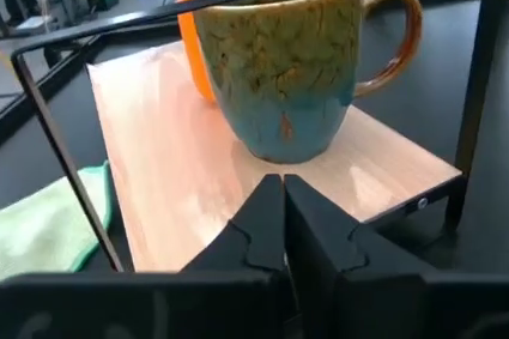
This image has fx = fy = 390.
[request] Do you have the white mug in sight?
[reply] no
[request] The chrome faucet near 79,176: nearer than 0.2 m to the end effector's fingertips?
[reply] no chrome faucet in this image
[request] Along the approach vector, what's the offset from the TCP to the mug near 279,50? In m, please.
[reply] 0.113
